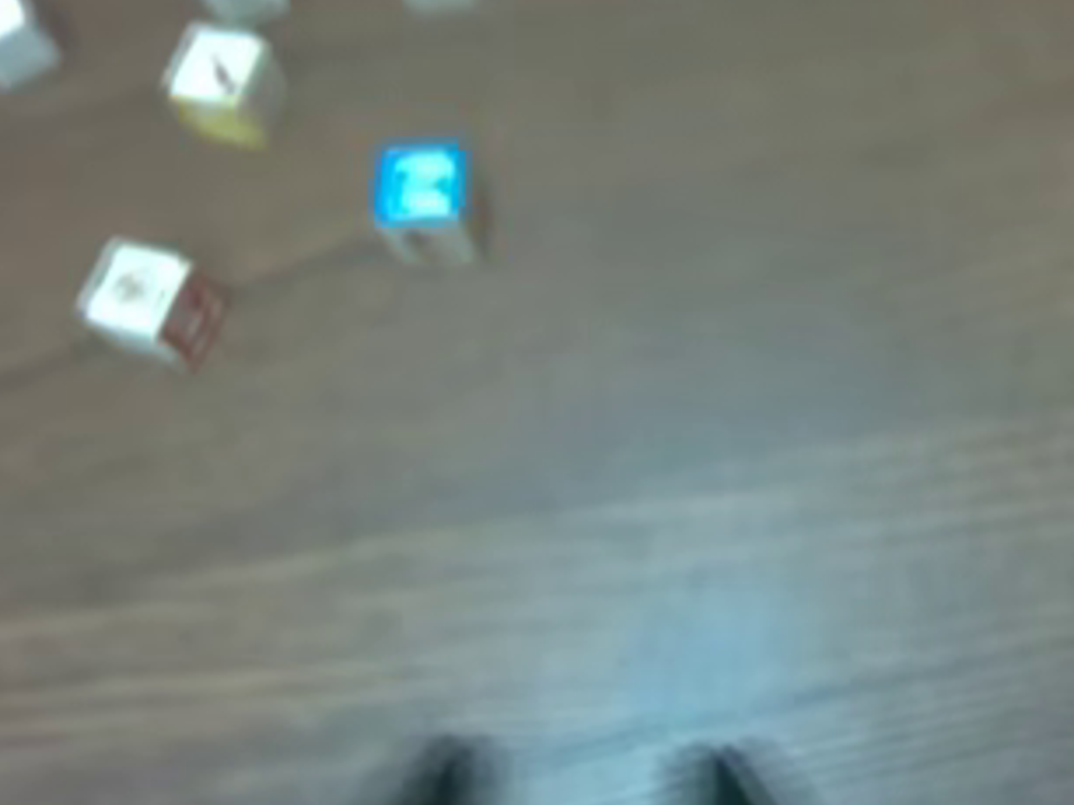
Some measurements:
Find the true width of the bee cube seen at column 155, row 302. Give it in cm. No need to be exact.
4
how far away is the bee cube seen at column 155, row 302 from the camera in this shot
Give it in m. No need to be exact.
0.39
